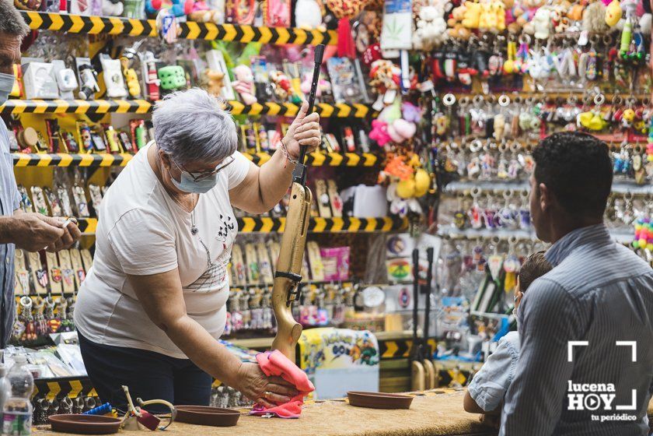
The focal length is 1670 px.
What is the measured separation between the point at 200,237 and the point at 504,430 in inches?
58.1

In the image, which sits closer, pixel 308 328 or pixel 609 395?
pixel 609 395

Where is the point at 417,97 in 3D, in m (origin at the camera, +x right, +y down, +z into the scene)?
(0.57, -0.75, 10.44)

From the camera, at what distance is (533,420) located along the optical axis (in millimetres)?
3581

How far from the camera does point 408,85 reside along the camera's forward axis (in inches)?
396

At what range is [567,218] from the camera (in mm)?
3638

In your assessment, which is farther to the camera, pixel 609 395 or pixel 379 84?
pixel 379 84

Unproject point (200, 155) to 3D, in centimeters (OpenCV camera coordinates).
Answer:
(-35, -17, 461)

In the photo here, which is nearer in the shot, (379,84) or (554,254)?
(554,254)

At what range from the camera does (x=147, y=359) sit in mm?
4919

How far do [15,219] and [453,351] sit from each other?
597cm

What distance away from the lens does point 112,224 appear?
15.4ft

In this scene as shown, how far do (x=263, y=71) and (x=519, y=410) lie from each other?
6.48 meters

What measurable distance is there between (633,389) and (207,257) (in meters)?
1.64

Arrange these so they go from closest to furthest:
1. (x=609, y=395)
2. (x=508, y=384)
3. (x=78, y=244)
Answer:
(x=609, y=395) → (x=508, y=384) → (x=78, y=244)

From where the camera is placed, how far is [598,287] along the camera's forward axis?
11.6ft

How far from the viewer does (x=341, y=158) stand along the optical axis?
33.3 ft

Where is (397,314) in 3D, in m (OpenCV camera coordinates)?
(0.44, 0.60, 10.42)

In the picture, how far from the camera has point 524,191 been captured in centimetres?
979

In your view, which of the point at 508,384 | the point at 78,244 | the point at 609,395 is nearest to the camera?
the point at 609,395

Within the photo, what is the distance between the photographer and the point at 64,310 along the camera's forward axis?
8678mm

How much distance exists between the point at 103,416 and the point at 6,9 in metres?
1.40

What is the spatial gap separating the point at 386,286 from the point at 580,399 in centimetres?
690
